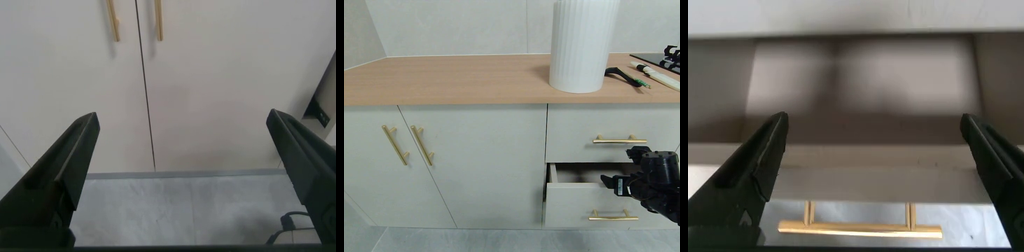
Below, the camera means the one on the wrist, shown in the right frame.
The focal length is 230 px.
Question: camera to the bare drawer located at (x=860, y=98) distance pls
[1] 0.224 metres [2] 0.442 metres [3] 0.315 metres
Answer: [3]

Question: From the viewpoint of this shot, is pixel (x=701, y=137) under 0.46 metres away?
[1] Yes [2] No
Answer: [1]

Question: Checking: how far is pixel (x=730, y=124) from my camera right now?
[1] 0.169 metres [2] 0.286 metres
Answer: [2]

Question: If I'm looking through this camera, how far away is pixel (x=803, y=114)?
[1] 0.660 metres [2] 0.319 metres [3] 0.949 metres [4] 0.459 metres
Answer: [2]

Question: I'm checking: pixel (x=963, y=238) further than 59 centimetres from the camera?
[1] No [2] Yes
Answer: [1]

